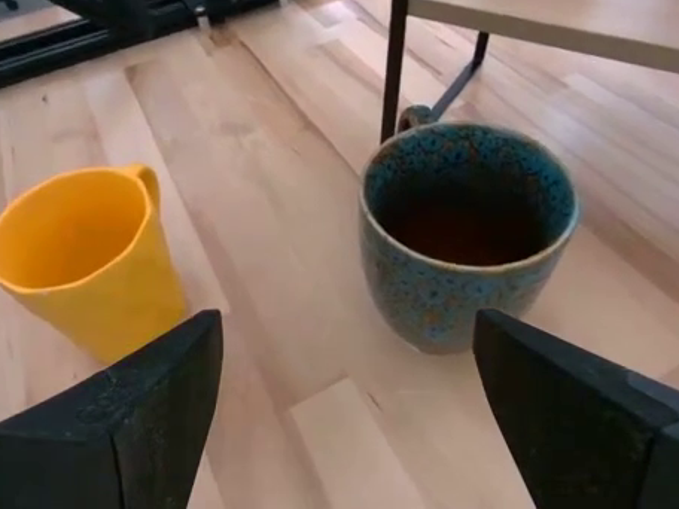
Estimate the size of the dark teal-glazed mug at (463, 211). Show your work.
Real span ≈ 12.1 cm
Edge pixels: (393, 329), (512, 131)
Span in the image = √((512 - 393)² + (329 - 131)²) = 231 px
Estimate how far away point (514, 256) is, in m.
0.270
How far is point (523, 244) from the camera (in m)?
0.263
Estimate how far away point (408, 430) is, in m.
0.266
